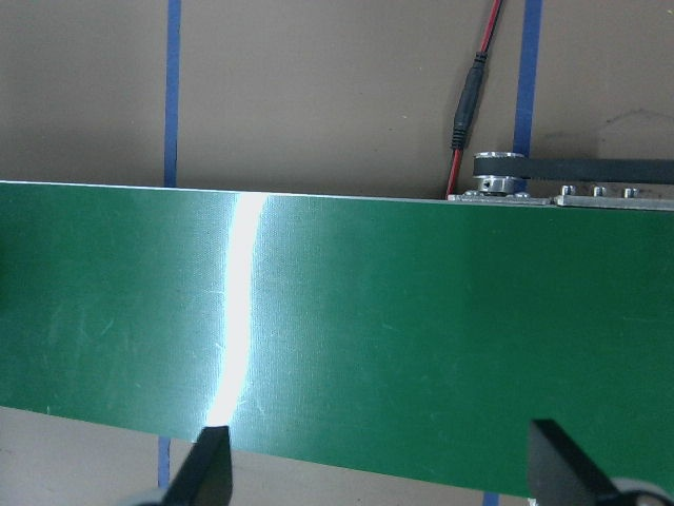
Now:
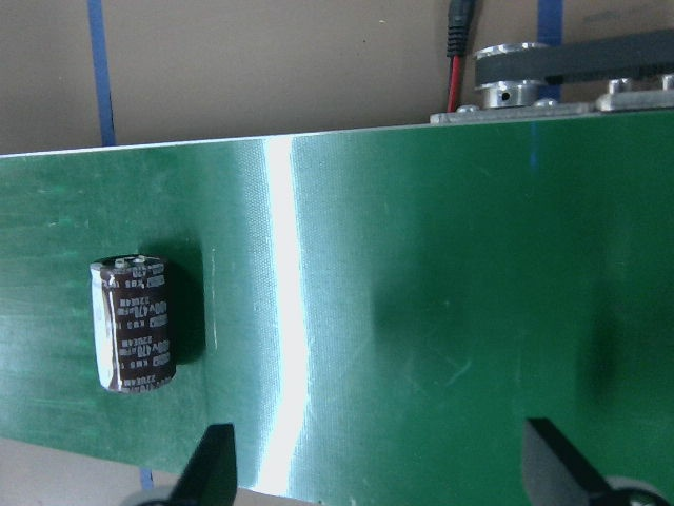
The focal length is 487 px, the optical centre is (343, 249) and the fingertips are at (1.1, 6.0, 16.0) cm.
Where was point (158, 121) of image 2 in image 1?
[216, 168]
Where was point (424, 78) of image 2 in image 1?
[433, 160]
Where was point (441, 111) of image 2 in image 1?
[447, 187]
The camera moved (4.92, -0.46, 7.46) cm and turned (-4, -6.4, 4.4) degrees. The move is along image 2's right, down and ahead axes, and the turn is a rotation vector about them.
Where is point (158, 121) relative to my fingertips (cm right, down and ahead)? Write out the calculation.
Same point in image 1: (216, 168)
Lens distortion: small
Without the rotation = (216, 168) rotated by (4, 6.4, -4.4) degrees = (264, 143)
Parallax in x = 264 - 158 = 106 px
Pixels from centre = 264 - 343 = -79 px
Depth = (focal length · move right - pixels from centre · move ahead) / parallax = (487 · 4.92 - (-79) · 7.46) / 106 = (2396.04 - (-589.34)) / 106 = 2985.38 / 106 = 28.2 cm
Right of the camera = (x - centre x) · depth / focal length = (158 - 343) · 28.2 / 487 = -10.7 cm
Down from the camera = (y - centre y) · depth / focal length = (121 - 249) · 28.2 / 487 = -7.4 cm
From the fingertips = (right, down, depth) - fingertips = (-10.7, -7.4, 28.2) - (1.1, 6.0, 16.0) = (-11.8, -13.4, 12.2) cm
Between the fingers? no
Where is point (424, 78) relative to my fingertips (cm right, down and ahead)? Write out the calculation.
Same point in image 1: (433, 160)
Lens distortion: small
Without the rotation = (433, 160) rotated by (4, 6.4, -4.4) degrees = (484, 112)
Parallax in x = 484 - 424 = 60 px
Pixels from centre = 484 - 343 = 141 px
Depth = (focal length · move right - pixels from centre · move ahead) / parallax = (487 · 4.92 - 141 · 7.46) / 60 = (2396.04 - 1051.86) / 60 = 1344.18 / 60 = 22.4 cm
Right of the camera = (x - centre x) · depth / focal length = (424 - 343) · 22.4 / 487 = 3.7 cm
Down from the camera = (y - centre y) · depth / focal length = (78 - 249) · 22.4 / 487 = -7.9 cm
From the fingertips = (right, down, depth) - fingertips = (3.7, -7.9, 22.4) - (1.1, 6.0, 16.0) = (2.6, -13.9, 6.4) cm
Between the fingers? no
